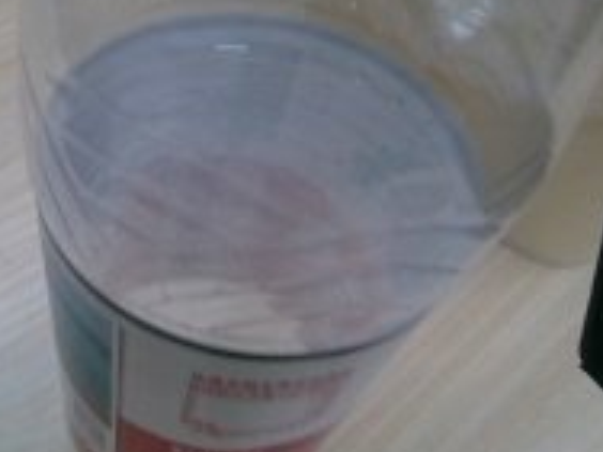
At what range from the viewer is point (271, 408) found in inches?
3.92

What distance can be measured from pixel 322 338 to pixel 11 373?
5.81 inches

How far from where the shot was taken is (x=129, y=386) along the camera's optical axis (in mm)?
101

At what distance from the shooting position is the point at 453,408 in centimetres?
22.3

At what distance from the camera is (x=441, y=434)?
0.714ft

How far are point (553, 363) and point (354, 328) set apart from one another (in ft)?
0.561

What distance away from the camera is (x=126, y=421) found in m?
0.112

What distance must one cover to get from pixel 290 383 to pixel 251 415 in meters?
0.012

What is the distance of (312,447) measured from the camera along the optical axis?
129 mm

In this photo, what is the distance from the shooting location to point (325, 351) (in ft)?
0.286

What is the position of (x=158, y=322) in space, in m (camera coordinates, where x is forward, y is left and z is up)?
(0.084, 0.018, -0.012)

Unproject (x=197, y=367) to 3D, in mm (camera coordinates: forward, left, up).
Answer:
(89, 14, -18)

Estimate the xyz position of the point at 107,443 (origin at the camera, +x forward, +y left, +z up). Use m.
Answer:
(0.129, 0.037, -0.041)

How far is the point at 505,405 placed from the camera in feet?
0.746

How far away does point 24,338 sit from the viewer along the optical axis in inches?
8.16
